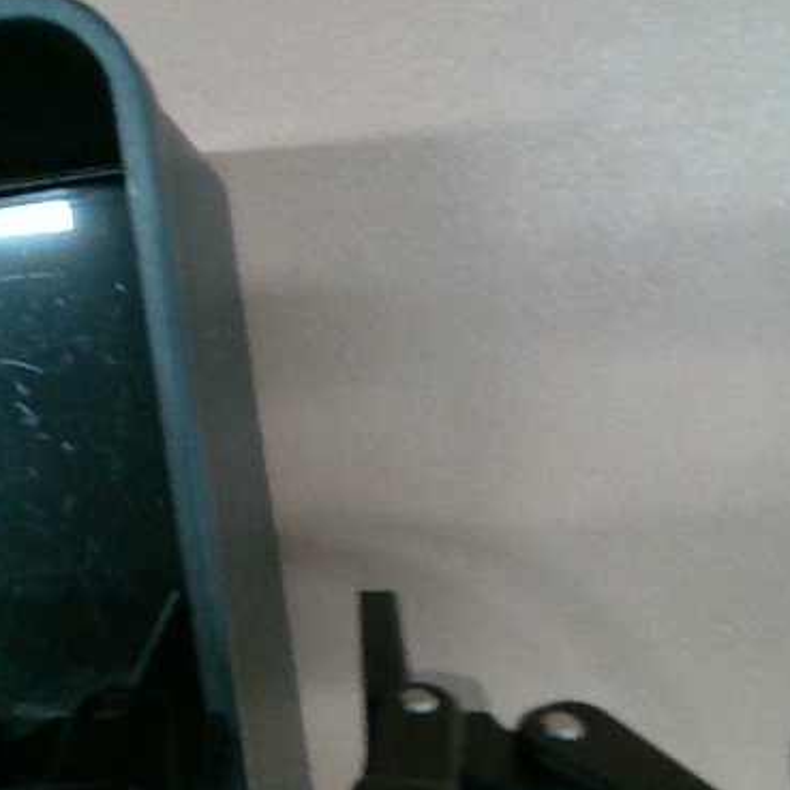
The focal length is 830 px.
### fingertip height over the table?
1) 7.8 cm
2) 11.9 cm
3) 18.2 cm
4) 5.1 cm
4

